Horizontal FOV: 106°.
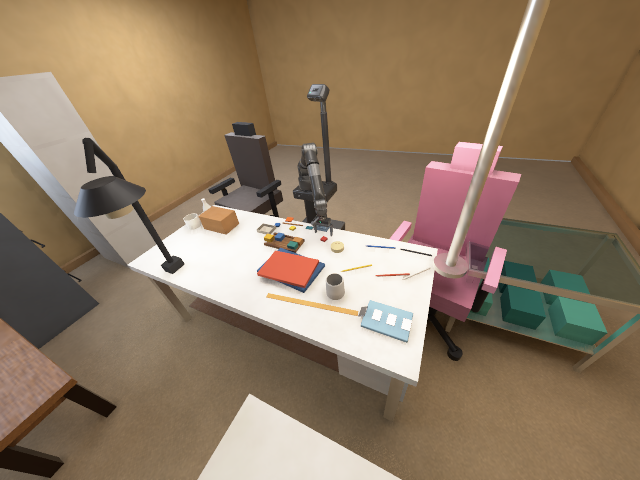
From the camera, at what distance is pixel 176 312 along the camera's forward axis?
6.876 ft

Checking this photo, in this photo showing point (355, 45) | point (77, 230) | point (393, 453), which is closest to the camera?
point (393, 453)

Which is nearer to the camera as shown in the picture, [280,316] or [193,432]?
[280,316]

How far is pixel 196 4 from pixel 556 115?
5642 mm

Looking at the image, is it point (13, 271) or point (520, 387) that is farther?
point (13, 271)

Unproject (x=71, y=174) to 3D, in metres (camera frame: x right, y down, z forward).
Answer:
(-2.263, -0.597, 2.203)

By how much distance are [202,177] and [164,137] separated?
0.86 m

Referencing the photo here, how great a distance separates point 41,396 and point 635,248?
4700 mm

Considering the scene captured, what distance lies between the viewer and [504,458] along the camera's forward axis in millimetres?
1293

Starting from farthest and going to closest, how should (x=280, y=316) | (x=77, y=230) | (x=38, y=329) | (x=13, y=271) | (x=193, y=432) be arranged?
(x=77, y=230)
(x=38, y=329)
(x=13, y=271)
(x=193, y=432)
(x=280, y=316)

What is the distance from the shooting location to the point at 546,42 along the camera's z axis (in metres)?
3.23

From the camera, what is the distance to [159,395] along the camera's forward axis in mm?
1706

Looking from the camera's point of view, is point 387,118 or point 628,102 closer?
point 628,102

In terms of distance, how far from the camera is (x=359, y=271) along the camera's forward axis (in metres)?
1.45

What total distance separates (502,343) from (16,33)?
4949 millimetres

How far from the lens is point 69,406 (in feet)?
5.60

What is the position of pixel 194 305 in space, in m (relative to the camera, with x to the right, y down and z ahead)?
(-1.190, 0.621, 2.294)

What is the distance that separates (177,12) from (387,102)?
348.3 cm

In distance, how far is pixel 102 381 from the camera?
5.979ft

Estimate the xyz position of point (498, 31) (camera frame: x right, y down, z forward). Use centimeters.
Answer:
(247.4, -288.9, 335.2)

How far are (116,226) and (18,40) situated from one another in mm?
1862

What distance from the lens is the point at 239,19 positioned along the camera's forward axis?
436.3cm

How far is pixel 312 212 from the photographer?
7.551 ft
